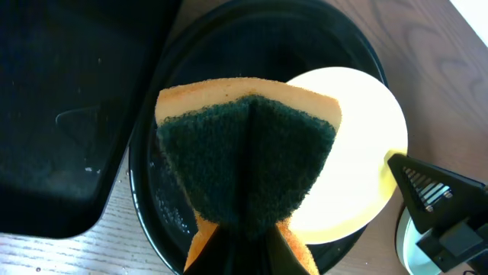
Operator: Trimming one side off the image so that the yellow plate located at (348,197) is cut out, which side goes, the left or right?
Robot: right
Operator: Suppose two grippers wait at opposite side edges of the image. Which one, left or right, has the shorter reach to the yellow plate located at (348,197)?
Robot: right
